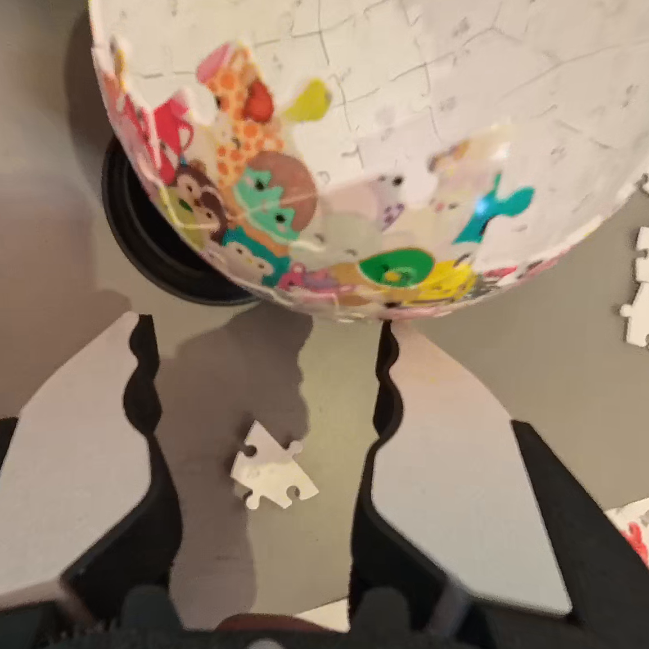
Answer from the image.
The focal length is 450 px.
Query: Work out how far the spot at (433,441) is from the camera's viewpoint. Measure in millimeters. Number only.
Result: 86
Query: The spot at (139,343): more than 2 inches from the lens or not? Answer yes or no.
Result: Yes.
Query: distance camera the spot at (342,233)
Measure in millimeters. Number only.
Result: 77
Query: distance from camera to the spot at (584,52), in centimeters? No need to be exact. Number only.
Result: 12
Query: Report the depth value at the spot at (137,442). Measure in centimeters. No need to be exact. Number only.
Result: 8
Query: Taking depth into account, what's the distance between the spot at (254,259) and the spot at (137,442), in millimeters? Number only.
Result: 40
